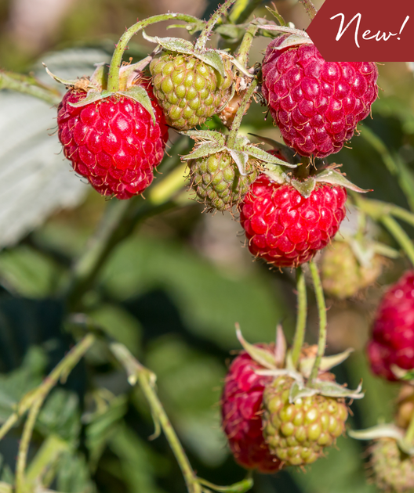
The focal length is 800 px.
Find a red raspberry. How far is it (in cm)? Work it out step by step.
Pixel: (246, 415)
Endpoints: (238, 355), (254, 468)
Size in the image = sqrt((254 - 238)**2 + (468 - 355)**2) = 114 px
Actual size ~ 2.2 cm
Depth = focal length * actual size / size in the image = 800 * 2.2 / 114 = 15.4 cm
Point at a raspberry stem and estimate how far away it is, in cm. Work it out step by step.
Pixel: (321, 320)
Endpoints: (310, 386), (312, 260)
Size in the image = sqrt((312 - 310)**2 + (386 - 260)**2) = 126 px
Actual size ~ 2.1 cm
Depth = focal length * actual size / size in the image = 800 * 2.1 / 126 = 13.3 cm
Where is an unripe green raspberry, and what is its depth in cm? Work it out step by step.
Pixel: (300, 423)
Endpoints: (263, 405), (335, 438)
Size in the image = sqrt((335 - 263)**2 + (438 - 405)**2) = 79 px
Actual size ~ 1.4 cm
Depth = focal length * actual size / size in the image = 800 * 1.4 / 79 = 14.2 cm
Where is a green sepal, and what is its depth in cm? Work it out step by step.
Pixel: (324, 390)
Endpoints: (290, 390), (363, 393)
Size in the image = sqrt((363 - 290)**2 + (393 - 390)**2) = 73 px
Actual size ~ 1.3 cm
Depth = focal length * actual size / size in the image = 800 * 1.3 / 73 = 14.2 cm
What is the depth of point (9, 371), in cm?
17.8
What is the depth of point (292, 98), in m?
0.120
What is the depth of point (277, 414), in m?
0.136
